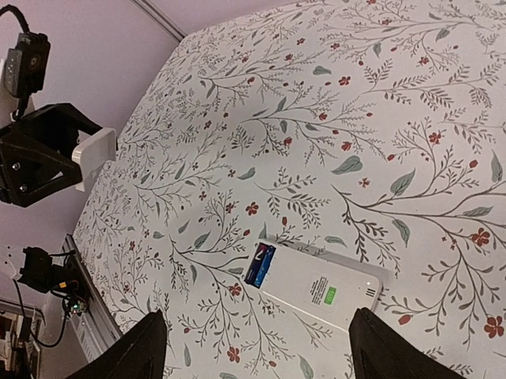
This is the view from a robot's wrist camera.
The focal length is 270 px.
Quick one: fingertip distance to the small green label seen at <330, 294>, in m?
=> 0.136 m
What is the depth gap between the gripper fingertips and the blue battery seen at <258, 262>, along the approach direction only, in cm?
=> 14.8 cm
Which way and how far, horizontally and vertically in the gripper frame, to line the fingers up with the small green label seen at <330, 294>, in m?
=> right 0.063 m, then down 0.081 m
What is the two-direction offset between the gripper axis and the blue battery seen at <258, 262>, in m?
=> right 0.004 m, then down 0.092 m
